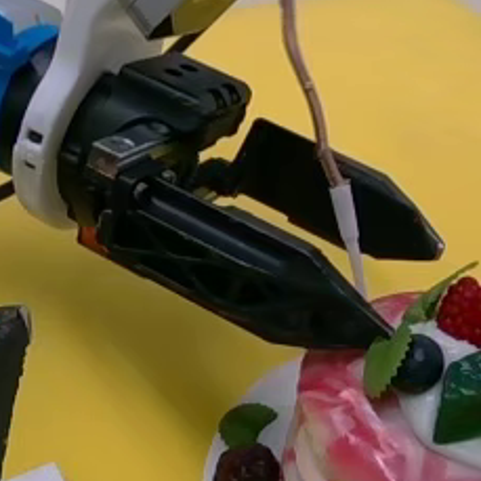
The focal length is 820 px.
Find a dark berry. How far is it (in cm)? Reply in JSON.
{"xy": [421, 370], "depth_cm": 20.2}
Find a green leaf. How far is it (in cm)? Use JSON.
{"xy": [242, 423], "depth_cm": 26.0}
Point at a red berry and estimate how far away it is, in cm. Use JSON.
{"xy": [477, 316], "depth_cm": 20.9}
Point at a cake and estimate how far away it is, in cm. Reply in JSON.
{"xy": [458, 454], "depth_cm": 19.1}
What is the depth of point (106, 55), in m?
0.23
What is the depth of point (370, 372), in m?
0.21
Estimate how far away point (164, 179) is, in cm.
22.6
